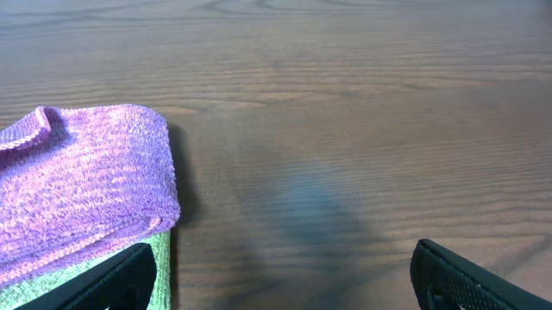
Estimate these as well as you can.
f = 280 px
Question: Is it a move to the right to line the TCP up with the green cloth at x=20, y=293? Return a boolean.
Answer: false

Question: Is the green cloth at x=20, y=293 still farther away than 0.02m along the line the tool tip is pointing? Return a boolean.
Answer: true

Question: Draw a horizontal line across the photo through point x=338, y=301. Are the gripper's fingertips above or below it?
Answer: above

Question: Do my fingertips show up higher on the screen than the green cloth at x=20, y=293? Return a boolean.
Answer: true

